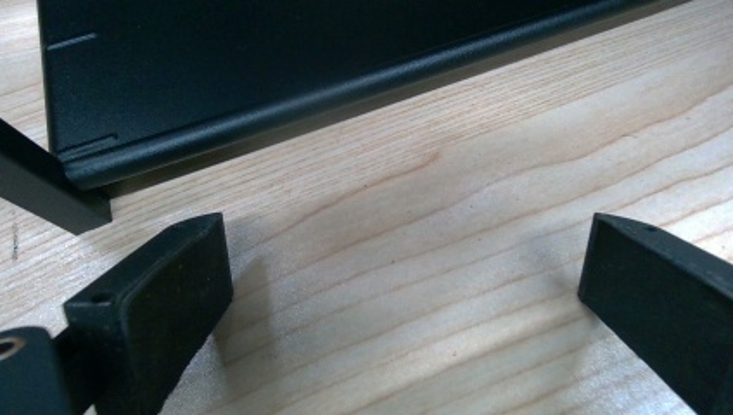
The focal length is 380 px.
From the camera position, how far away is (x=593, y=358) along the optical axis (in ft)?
0.321

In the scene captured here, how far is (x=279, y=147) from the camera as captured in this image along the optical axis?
0.416ft

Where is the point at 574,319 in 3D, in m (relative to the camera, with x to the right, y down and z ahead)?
(0.058, 0.031, 0.103)

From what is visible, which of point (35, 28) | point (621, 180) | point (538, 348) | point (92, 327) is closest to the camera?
point (92, 327)

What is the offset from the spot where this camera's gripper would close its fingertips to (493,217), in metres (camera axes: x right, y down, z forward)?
(0.030, -0.003, 0.004)

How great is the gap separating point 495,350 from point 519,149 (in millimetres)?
68

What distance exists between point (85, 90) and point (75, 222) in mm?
55

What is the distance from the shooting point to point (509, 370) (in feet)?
0.316

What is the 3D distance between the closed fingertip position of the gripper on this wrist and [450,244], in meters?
0.016

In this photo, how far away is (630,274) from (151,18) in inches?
7.22

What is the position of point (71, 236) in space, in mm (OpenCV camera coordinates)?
(-89, 9, 113)

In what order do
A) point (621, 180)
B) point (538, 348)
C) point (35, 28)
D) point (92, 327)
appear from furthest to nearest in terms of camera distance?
1. point (35, 28)
2. point (621, 180)
3. point (538, 348)
4. point (92, 327)

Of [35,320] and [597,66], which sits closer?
[35,320]

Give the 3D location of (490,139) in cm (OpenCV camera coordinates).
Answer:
(4.4, -2.4, 13.0)

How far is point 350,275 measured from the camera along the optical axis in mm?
108

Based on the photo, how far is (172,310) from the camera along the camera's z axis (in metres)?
0.068

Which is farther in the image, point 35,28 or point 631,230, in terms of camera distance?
point 35,28

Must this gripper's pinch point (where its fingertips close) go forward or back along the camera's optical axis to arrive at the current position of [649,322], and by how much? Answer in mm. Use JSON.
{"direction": "back", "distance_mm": 44}

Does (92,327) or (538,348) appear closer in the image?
(92,327)

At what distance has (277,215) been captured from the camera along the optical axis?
11.5cm

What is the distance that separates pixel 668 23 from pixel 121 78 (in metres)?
0.223

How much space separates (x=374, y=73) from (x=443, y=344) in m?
0.084

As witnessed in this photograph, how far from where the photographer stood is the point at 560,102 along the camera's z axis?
13.7cm

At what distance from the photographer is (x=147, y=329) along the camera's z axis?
62mm

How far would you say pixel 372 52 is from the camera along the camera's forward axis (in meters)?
0.141

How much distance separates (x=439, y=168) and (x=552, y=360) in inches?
2.53

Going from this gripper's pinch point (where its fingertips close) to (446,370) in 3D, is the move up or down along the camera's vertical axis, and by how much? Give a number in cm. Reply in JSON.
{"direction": "down", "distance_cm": 3.6}
